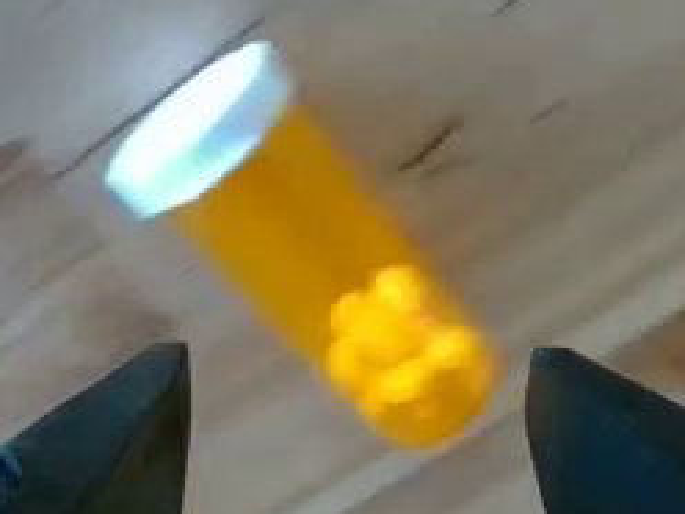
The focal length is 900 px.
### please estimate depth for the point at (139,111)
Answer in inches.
The z-distance from the camera to the point at (139,111) is 5.3 in.

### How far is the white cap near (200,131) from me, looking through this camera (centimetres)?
In this image, the depth of the white cap near (200,131) is roughly 12.4 cm.

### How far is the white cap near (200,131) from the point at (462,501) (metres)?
The direct distance between the white cap near (200,131) and the point at (462,501) works out to 0.089 m.

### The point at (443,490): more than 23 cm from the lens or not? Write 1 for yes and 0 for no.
0

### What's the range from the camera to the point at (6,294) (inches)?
The distance between the lens and the point at (6,294) is 5.5 in.

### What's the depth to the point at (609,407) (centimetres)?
From the lens, the point at (609,407) is about 8.9 cm away.

